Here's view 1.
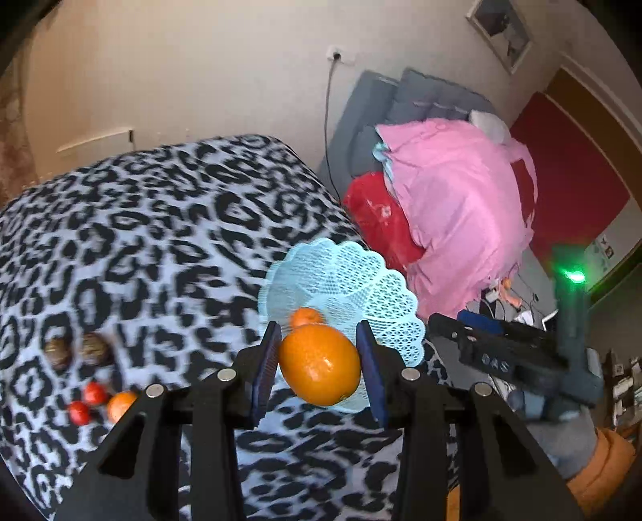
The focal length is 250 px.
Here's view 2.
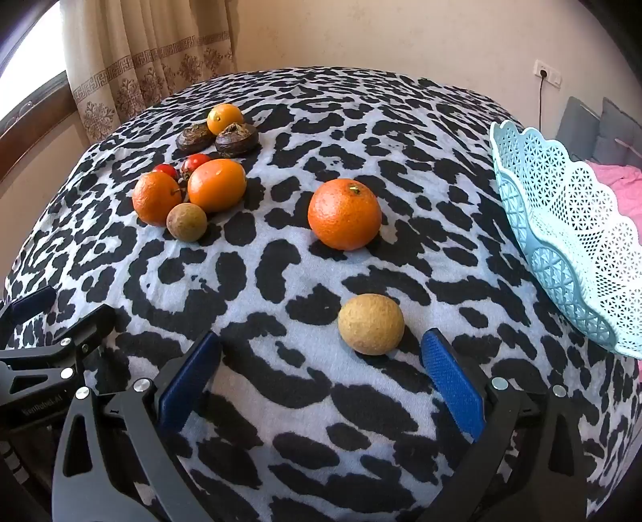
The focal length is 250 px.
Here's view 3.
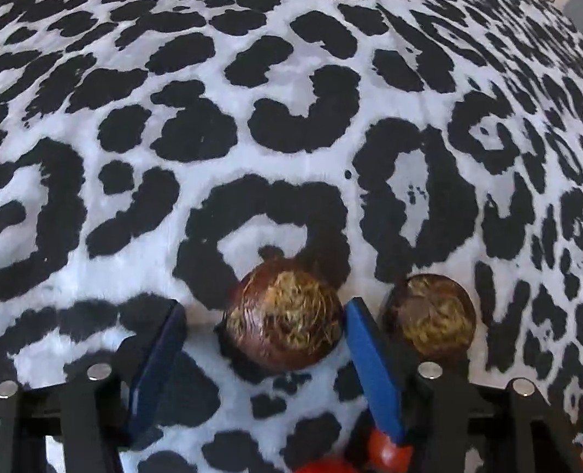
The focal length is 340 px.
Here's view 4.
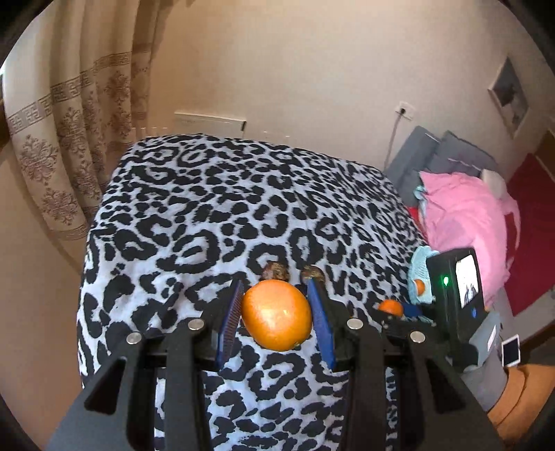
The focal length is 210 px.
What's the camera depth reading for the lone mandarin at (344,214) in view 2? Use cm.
11.8 cm.
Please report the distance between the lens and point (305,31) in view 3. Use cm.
15.7 cm.
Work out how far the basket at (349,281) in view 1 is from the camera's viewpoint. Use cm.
35.6 cm.
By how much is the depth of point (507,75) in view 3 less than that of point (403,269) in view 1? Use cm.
94.6 cm.
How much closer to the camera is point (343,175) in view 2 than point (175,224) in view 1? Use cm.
13.3 cm.
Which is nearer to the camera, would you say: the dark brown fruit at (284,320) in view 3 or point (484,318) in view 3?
The dark brown fruit at (284,320) in view 3.
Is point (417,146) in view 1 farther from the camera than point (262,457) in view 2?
Yes.
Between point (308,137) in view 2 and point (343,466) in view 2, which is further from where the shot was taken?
Point (308,137) in view 2.
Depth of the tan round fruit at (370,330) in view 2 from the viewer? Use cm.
9.2 cm.
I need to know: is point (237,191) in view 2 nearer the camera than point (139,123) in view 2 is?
Yes.
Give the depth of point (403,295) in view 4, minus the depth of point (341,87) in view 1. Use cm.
-69.4 cm.
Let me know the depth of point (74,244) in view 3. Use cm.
11.3 cm.
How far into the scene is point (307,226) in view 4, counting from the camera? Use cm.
39.1 cm.
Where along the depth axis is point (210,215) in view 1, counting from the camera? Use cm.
33.8 cm.
